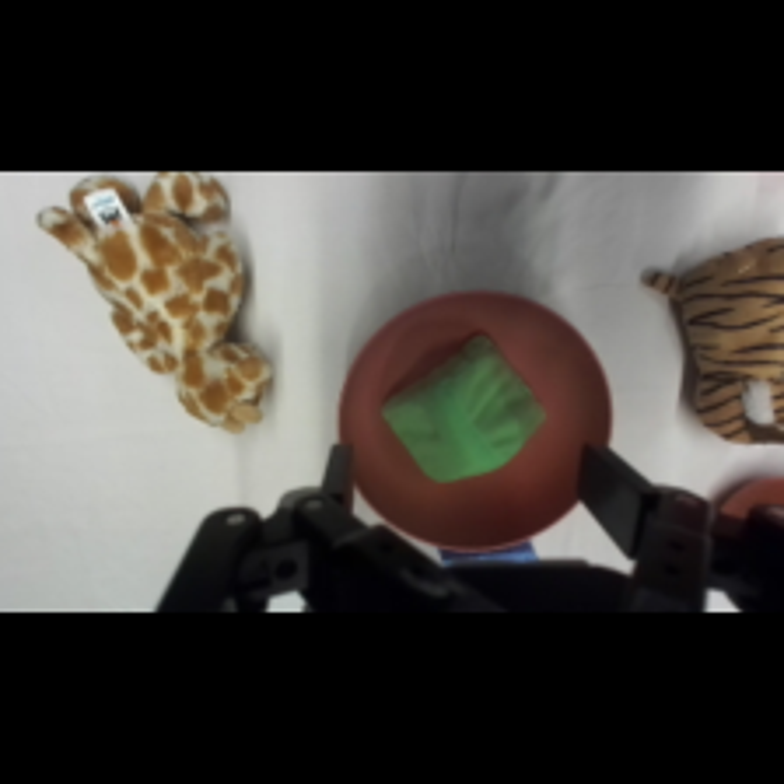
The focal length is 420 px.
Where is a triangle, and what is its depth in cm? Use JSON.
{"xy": [467, 414], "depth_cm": 27.0}
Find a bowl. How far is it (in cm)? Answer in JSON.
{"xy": [379, 379], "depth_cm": 30.3}
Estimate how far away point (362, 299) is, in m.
0.315
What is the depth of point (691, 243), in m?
0.296
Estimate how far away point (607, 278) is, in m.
0.304
